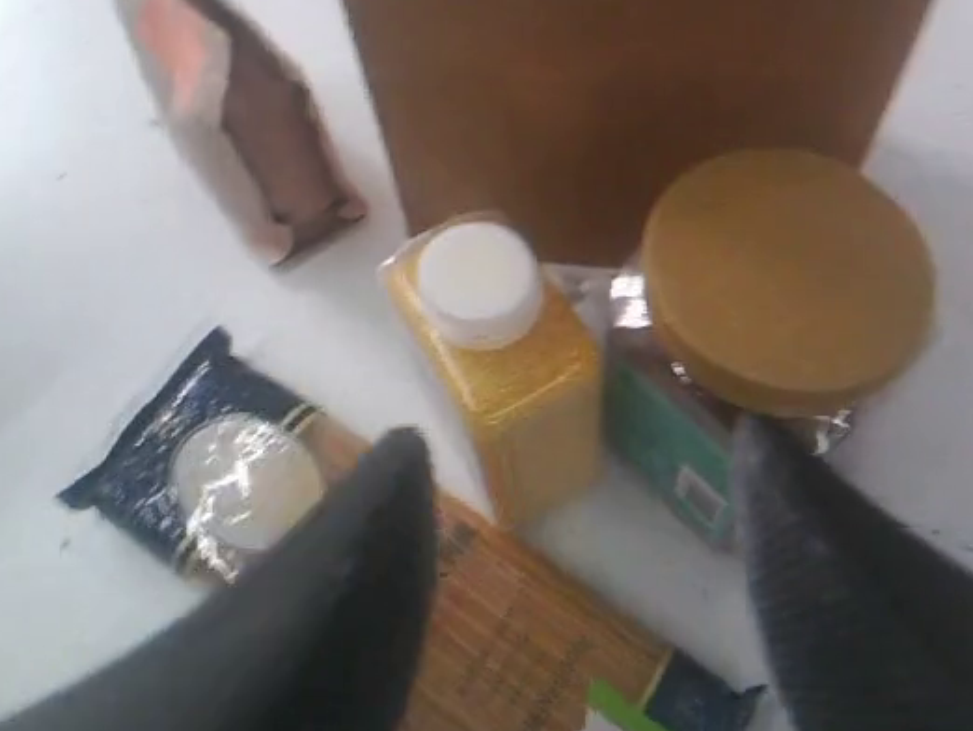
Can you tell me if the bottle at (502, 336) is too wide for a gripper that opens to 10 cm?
No.
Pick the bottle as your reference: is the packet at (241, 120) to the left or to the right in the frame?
Left.
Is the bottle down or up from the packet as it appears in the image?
Down.
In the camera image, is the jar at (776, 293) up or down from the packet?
Down.
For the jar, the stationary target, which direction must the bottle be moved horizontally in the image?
Right.
